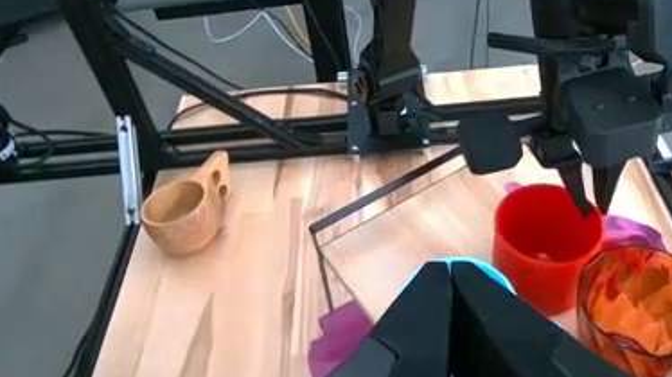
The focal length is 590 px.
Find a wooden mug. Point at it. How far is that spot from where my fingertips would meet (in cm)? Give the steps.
Where the fingertips would meet: pixel (457, 284), depth ~ 10.9 cm
Wooden mug: pixel (182, 210), depth ~ 79.6 cm
Ahead = object depth - fingertip depth = 79.6 - 10.9 = 68.7 cm
Right of the fingertips ~ -30.9 cm
Down from the fingertips ~ 1.6 cm
Straight-line distance = sqrt(ahead**2 + right**2 + down**2) = sqrt(68.7**2 + (-30.9)**2 + 1.6**2) = 75.3 cm
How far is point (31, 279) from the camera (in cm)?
185.2
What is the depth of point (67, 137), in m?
0.95
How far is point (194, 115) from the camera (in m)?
0.99
